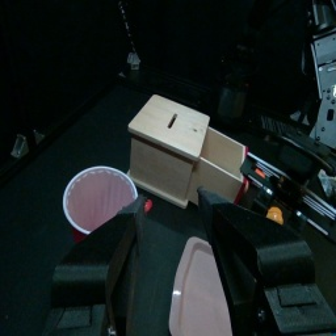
Q: is point x=234, y=91 further away than 300 millimetres from cam
A: yes
Q: how far is it point x=109, y=206 to point x=234, y=91
No need to be exact. Answer in a sentence.
A: distance from point x=109, y=206 to point x=234, y=91 is roughly 514 millimetres
Q: Depth to point x=109, y=206, please. No need to be exact. Answer in a sentence.
A: Relative to the camera, point x=109, y=206 sits at a depth of 328 millimetres.
